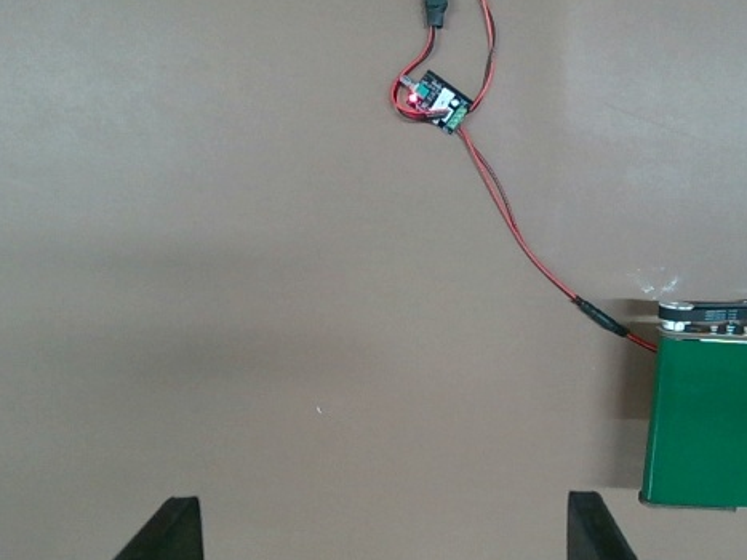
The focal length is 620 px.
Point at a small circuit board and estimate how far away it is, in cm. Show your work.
Pixel: (439, 98)
Endpoints: (414, 84), (462, 119)
Apparent size = sqrt((462 - 414)^2 + (119 - 84)^2) = 59 px
Actual size: about 5.1 cm
Depth = focal length * actual size / apparent size = 620 * 5.1 / 59 = 53.6 cm
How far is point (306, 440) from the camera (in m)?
0.602
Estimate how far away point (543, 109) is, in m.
0.550
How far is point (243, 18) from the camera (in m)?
0.538
